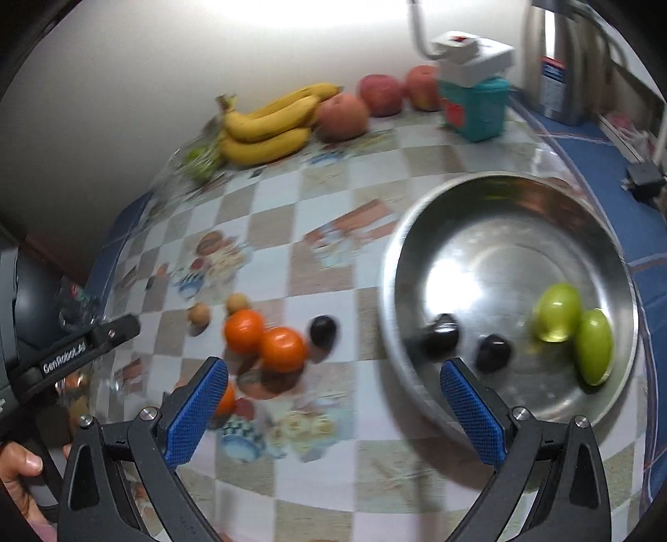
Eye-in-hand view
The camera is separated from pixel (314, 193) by 0.289m.
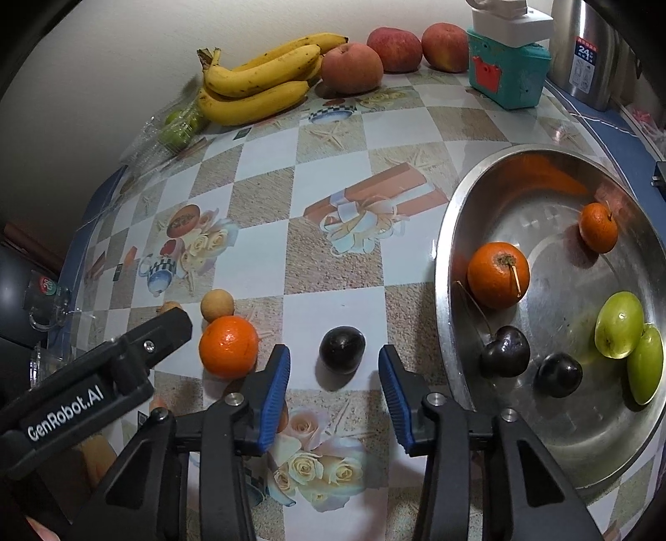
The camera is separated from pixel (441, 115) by 0.190m.
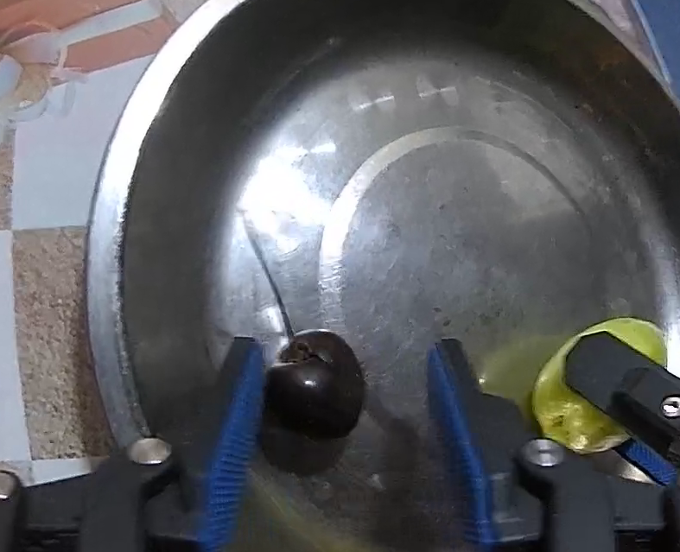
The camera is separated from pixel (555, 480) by 0.073m.
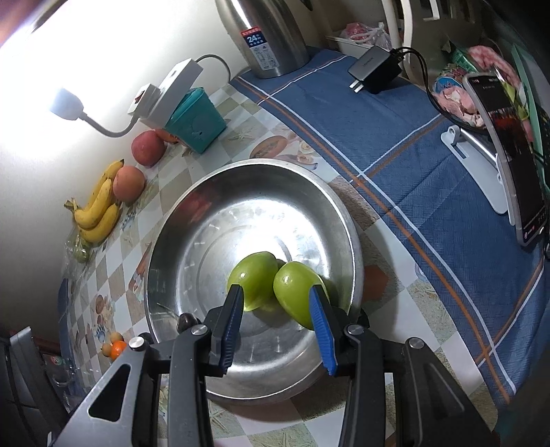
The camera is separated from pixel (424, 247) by 0.146m.
